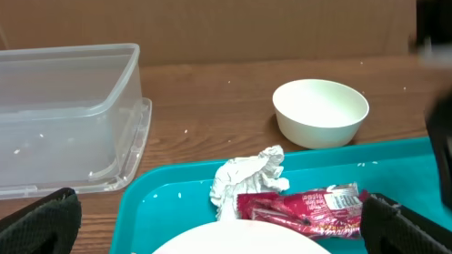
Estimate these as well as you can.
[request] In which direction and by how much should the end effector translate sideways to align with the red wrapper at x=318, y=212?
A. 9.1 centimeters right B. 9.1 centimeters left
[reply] A
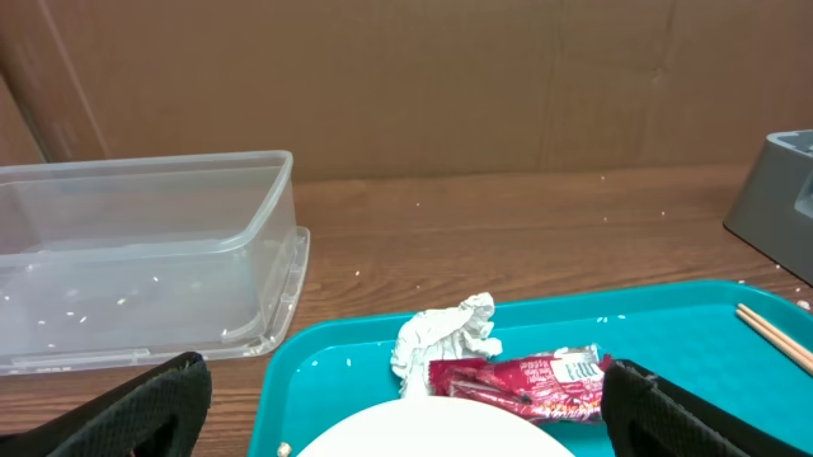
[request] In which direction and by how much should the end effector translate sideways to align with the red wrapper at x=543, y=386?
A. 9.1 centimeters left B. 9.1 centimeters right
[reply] B
